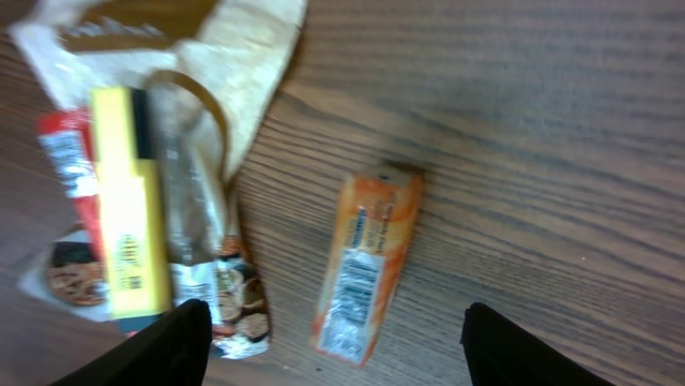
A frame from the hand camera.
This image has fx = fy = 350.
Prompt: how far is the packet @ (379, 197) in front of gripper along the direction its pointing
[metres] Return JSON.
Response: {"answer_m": 0.038}

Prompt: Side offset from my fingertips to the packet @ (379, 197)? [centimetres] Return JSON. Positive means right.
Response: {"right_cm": 1.4}

